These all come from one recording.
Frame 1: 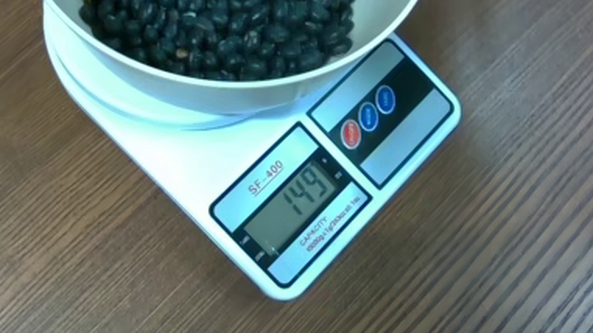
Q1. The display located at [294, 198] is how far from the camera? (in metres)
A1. Looks like 0.257 m.

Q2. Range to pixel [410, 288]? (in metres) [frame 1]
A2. Roughly 0.276 m from the viewpoint.

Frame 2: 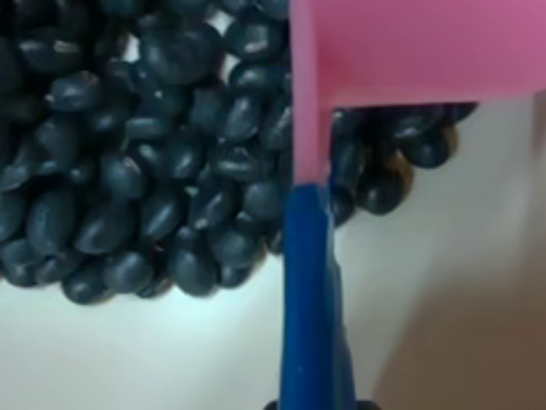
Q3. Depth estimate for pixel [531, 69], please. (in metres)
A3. It's 0.091 m away.

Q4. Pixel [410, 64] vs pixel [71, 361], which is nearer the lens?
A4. Should be pixel [410, 64].

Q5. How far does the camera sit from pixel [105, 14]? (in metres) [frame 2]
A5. Roughly 0.118 m.

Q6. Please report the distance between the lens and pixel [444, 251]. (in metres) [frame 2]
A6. Close to 0.126 m.

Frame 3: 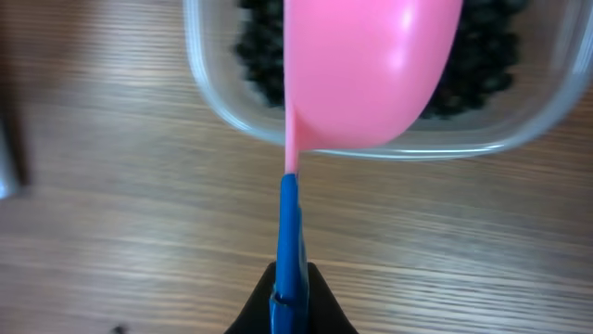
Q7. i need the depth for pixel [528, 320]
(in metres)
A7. It's about 0.225 m away.

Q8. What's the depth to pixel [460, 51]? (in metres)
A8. It's roughly 0.146 m from the lens.

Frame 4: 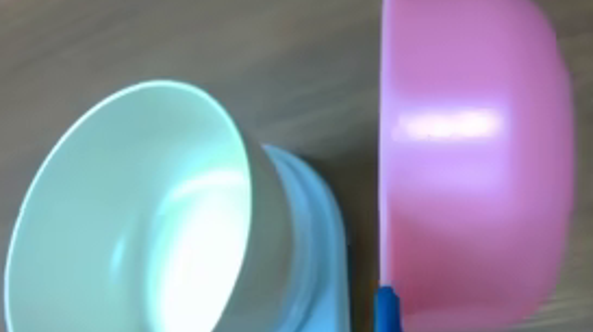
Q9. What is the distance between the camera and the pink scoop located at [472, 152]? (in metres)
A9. Close to 0.107 m.

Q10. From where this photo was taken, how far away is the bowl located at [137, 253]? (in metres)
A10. The camera is 0.440 m from the bowl located at [137, 253].

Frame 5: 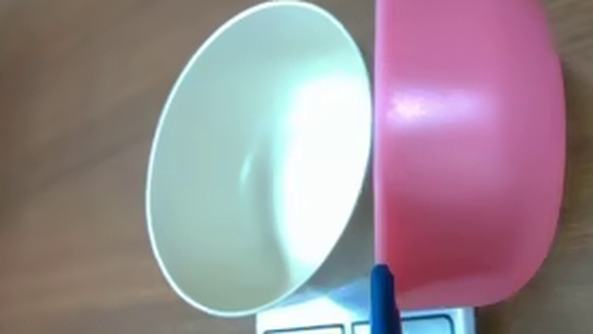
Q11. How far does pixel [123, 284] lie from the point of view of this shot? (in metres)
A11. Roughly 0.603 m.

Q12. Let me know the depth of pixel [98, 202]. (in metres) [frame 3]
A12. 0.232 m, roughly.

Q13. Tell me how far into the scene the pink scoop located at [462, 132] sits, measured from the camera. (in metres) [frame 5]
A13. Maybe 0.108 m.

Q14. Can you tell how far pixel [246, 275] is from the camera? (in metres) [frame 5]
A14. Roughly 0.403 m.

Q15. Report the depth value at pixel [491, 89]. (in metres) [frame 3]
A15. Roughly 0.145 m from the viewpoint.

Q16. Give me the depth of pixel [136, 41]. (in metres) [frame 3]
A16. Pixel [136, 41] sits about 0.199 m away.

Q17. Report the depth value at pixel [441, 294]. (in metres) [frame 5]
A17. It's 0.118 m away.

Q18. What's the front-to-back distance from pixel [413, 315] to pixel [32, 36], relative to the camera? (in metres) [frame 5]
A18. Approximately 0.477 m.

